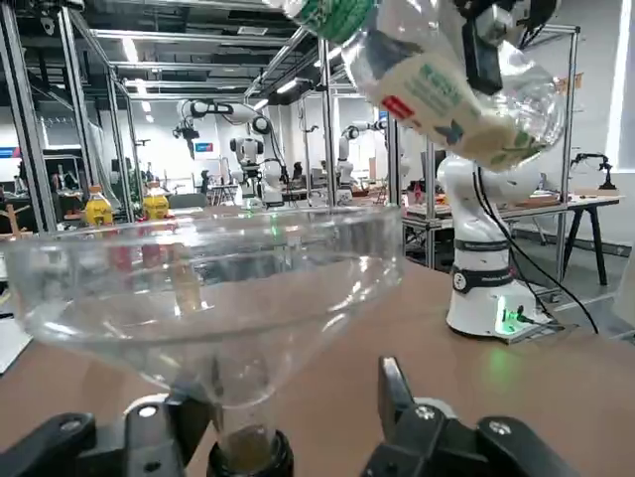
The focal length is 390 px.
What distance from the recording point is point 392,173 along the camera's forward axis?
1503 mm

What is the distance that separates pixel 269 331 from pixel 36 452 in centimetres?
5.9

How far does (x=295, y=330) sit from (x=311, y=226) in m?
0.03

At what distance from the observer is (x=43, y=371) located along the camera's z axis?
814mm

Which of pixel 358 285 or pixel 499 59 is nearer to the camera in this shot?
pixel 358 285

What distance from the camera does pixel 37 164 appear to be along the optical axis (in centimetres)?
107.3

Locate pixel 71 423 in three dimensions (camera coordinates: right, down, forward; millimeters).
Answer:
(-63, 46, 98)

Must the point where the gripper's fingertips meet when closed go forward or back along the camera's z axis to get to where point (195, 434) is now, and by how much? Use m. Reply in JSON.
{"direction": "back", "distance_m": 0.034}

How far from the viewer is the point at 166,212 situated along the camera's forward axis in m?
1.10

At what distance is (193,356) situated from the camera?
0.316ft

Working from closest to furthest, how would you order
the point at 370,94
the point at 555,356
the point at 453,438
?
the point at 453,438
the point at 370,94
the point at 555,356

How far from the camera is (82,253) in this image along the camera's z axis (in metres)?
0.09

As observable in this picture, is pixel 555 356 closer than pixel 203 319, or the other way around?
pixel 203 319

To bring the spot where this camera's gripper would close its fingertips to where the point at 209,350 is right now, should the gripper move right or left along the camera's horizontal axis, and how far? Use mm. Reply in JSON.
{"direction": "left", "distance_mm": 19}

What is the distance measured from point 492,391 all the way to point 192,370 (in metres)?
0.67

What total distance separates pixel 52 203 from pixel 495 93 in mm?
1229

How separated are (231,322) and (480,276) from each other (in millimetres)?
807

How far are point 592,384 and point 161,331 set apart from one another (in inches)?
30.18

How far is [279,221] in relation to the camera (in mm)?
101

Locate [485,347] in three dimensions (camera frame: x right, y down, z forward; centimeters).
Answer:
(34.2, 21.2, 78.6)

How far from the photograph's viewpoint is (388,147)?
1499 millimetres

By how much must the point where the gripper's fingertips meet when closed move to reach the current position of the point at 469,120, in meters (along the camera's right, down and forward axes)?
(0.137, -0.156, 0.172)

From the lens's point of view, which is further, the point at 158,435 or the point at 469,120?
the point at 469,120

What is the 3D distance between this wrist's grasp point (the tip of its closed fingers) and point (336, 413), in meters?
0.51

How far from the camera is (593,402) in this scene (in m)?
0.59

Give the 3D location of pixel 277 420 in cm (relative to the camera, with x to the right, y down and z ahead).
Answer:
(-6.6, 27.9, 60.4)

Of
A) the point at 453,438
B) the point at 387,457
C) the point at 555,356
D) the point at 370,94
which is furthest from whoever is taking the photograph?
the point at 555,356
